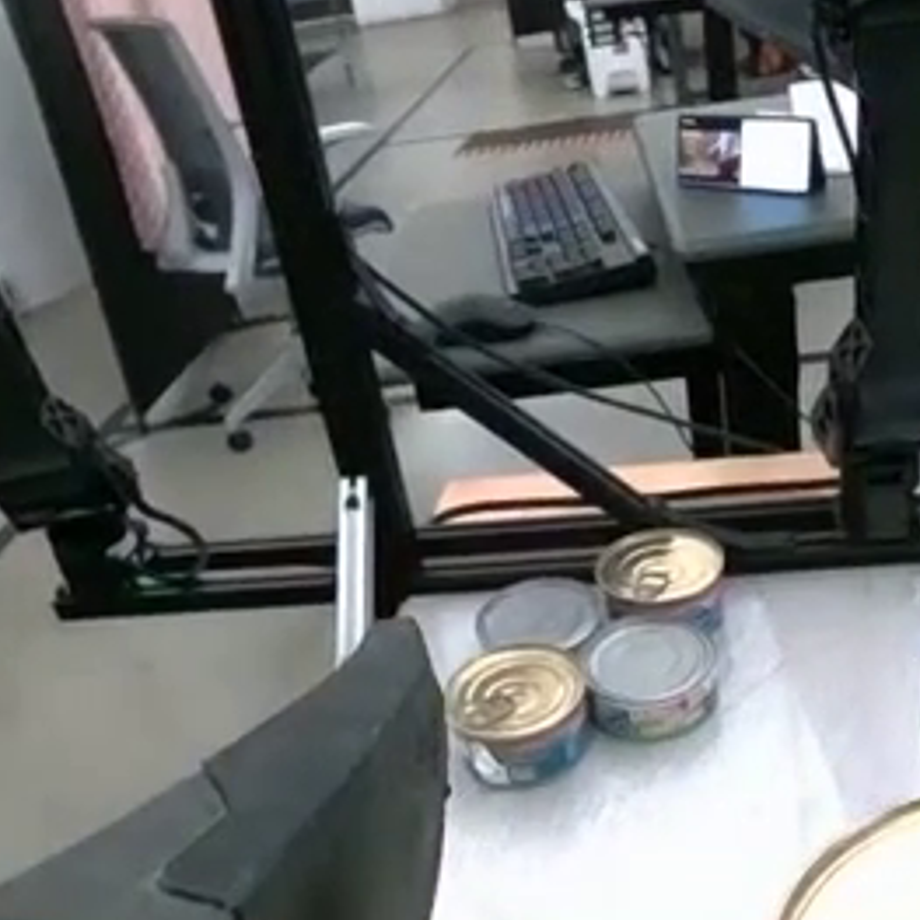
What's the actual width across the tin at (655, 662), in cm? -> Around 7.8 centimeters, I'd say.
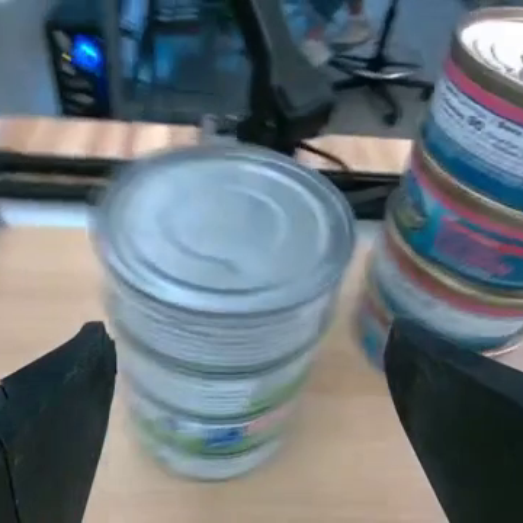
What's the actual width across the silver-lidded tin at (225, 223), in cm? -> Around 7.8 centimeters, I'd say.
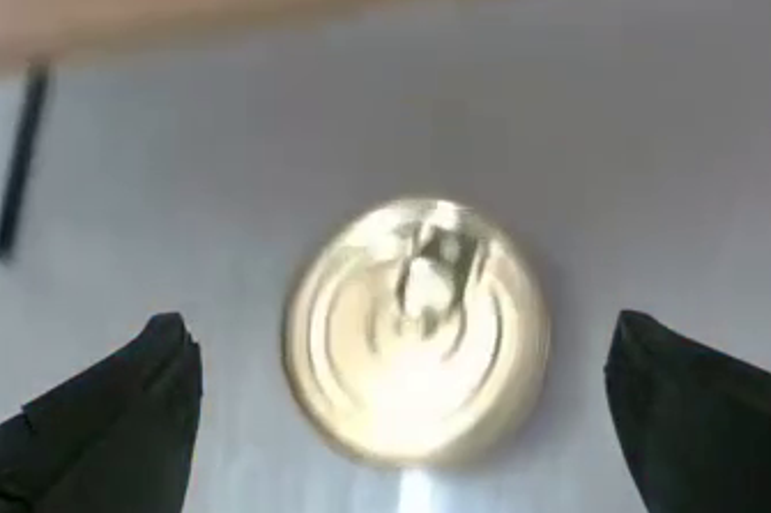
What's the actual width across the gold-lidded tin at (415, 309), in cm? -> Around 10.0 centimeters, I'd say.
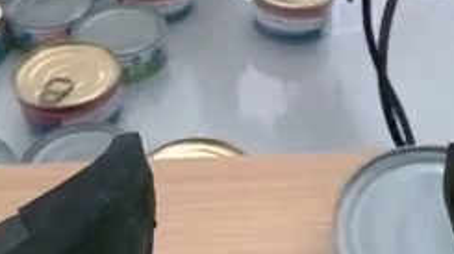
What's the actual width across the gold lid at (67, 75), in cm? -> Around 8.6 centimeters, I'd say.
